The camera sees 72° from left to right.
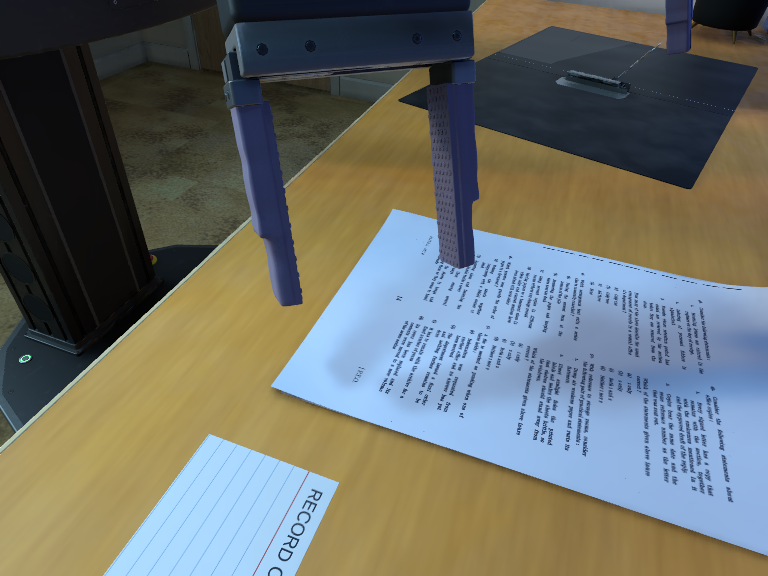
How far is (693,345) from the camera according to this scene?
1.150 ft

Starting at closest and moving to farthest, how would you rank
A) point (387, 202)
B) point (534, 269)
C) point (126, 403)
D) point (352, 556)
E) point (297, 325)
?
point (352, 556), point (126, 403), point (297, 325), point (534, 269), point (387, 202)

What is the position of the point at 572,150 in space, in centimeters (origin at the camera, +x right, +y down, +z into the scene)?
(20.5, -14.9, 57.8)

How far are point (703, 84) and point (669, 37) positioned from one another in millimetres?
159

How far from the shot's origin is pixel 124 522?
0.247 metres

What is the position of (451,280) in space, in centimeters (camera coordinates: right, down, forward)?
(5.0, -0.6, 39.2)

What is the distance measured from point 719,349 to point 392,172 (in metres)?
0.314

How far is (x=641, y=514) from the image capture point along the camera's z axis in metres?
0.261

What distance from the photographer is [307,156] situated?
2.194 meters

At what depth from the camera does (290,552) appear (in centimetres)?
23.9

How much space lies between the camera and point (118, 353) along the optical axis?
0.326 meters

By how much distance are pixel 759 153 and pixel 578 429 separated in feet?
1.614

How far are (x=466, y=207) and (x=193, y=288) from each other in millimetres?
205

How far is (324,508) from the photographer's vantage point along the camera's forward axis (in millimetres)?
256

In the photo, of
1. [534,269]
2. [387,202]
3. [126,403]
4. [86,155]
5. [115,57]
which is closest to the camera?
[126,403]

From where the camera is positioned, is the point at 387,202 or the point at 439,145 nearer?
the point at 439,145

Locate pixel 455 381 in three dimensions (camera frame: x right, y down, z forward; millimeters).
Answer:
(43, 56, 318)

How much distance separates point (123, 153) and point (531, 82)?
1.894 metres

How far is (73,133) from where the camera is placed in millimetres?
855

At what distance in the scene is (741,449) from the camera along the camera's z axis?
29.0cm

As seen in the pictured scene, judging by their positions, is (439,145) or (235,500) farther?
(439,145)

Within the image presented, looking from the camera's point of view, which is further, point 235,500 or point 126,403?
point 126,403

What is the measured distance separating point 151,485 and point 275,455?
0.061 meters
